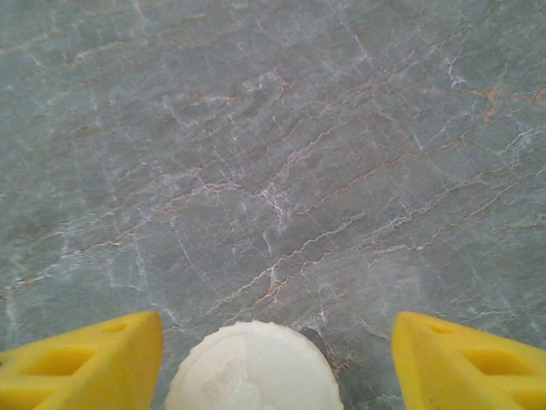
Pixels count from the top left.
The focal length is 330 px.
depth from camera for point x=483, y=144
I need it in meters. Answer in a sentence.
Point x=483, y=144 lies at roughly 0.191 meters from the camera.
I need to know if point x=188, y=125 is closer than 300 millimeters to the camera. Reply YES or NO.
YES
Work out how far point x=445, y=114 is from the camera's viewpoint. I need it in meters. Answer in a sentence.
Measured from the camera, point x=445, y=114 is 0.202 meters away.
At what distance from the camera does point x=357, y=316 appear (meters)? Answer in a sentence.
The estimated depth of point x=357, y=316 from the camera is 0.158 meters.
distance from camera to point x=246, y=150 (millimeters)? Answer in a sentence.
In camera coordinates, point x=246, y=150 has a depth of 200 millimeters.
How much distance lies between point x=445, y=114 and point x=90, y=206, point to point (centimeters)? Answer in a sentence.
A straight line from point x=445, y=114 to point x=90, y=206 would be 21.8 centimeters long.
